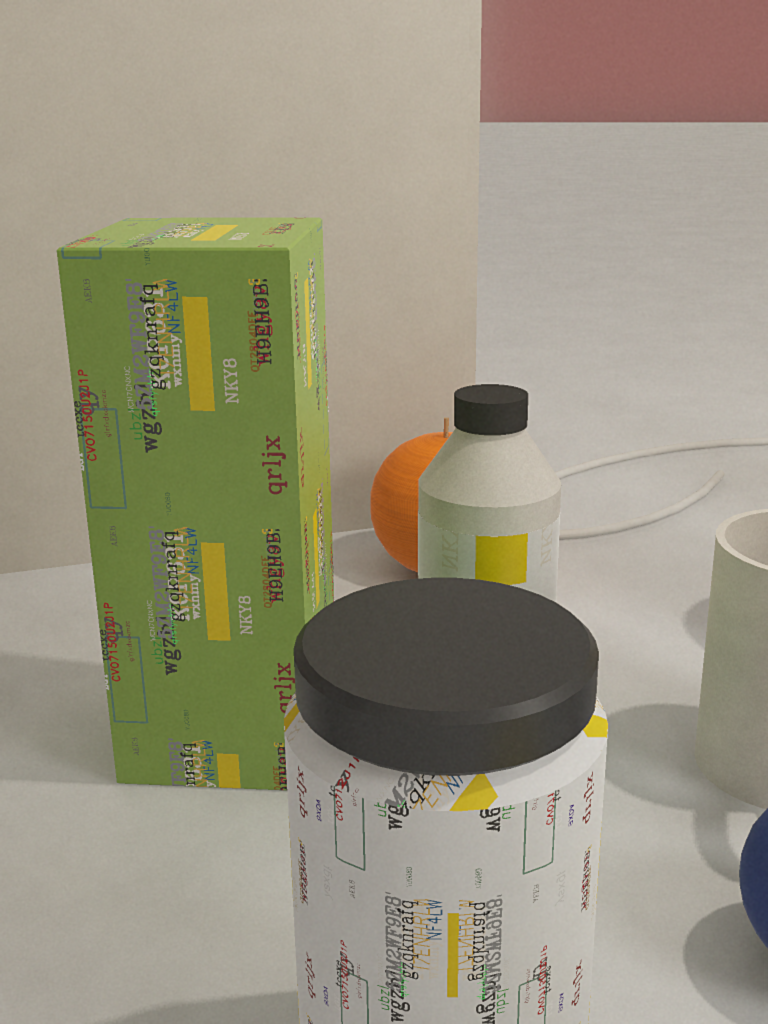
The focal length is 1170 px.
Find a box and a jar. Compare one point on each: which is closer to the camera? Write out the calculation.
Box: at (202, 482), depth ≈ 38.7 cm
Jar: at (445, 806), depth ≈ 23.4 cm
Compare the depths: 23.4 < 38.7
Answer: jar
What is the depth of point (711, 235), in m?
1.72
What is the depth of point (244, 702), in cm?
41.6
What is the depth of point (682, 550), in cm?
63.2
